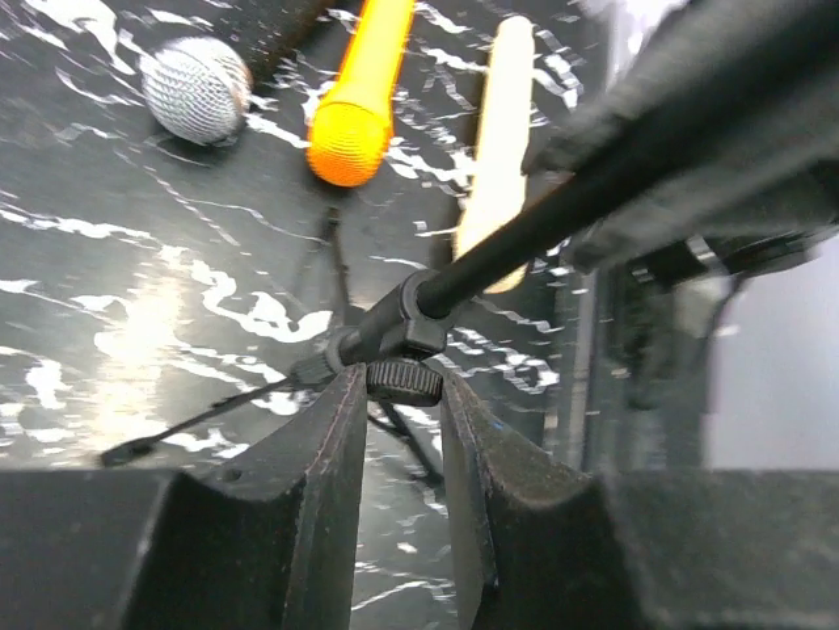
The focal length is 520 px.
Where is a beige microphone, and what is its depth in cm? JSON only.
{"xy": [496, 197], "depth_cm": 33.3}
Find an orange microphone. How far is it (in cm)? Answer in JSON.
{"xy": [350, 131], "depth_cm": 29.2}
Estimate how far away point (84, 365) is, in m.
0.25
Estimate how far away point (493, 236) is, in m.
0.11
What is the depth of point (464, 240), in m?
0.33
